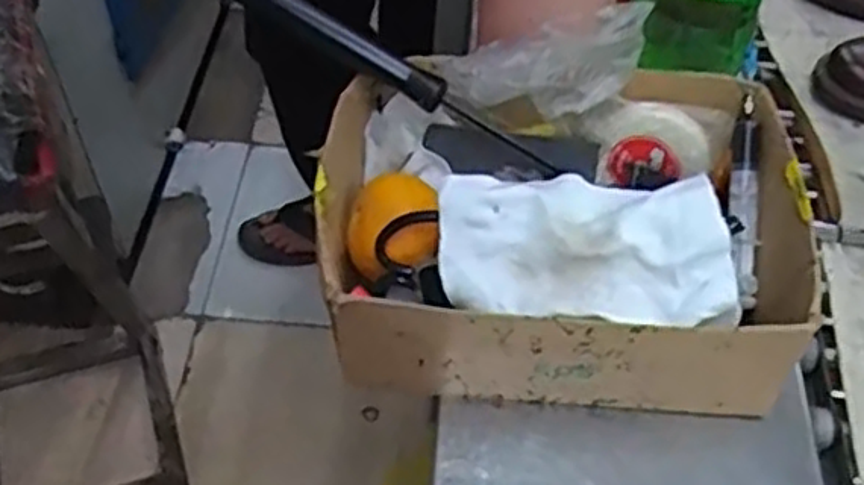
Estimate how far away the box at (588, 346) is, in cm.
57.9
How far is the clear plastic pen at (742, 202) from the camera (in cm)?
59.0
